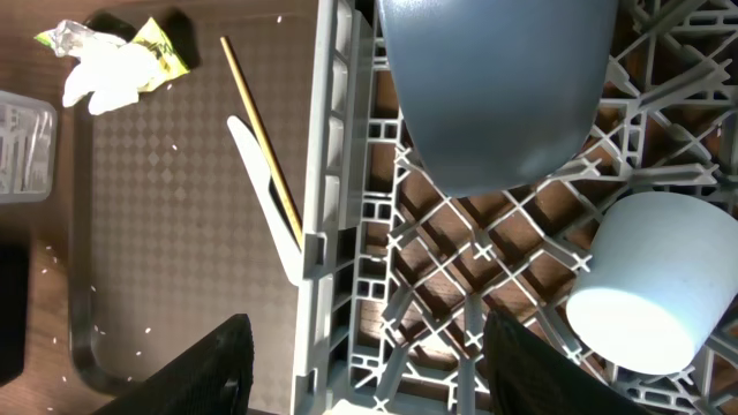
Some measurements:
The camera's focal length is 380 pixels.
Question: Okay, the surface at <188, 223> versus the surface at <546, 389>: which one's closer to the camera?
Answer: The surface at <546, 389>

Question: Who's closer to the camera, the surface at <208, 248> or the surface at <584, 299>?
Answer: The surface at <584, 299>

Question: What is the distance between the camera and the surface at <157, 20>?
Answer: 37.3 centimetres

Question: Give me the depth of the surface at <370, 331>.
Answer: 33.1 centimetres

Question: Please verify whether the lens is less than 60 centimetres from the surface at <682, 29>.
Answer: Yes

